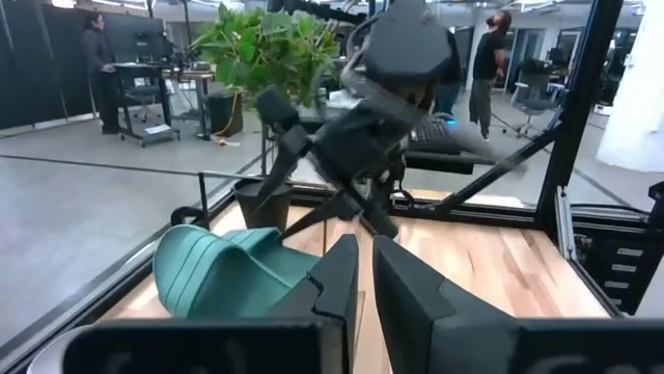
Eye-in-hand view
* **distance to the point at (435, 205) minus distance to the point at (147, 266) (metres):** 0.302
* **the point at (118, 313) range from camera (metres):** 0.499
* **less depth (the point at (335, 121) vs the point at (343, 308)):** point at (343, 308)
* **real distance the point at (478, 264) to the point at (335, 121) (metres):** 0.527
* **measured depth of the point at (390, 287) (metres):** 0.081
